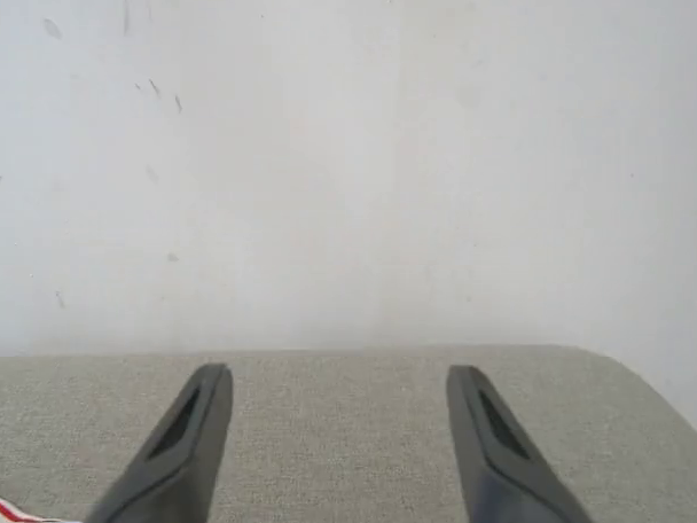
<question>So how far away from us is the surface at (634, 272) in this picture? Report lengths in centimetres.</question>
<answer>62.2 cm.</answer>
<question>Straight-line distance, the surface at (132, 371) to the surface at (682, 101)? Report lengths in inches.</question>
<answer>21.7 in.</answer>
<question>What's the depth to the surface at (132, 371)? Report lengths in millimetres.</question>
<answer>456 mm.</answer>
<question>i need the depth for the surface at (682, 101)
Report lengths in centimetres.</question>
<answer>54.5 cm.</answer>
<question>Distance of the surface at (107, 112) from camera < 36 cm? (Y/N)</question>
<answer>N.</answer>
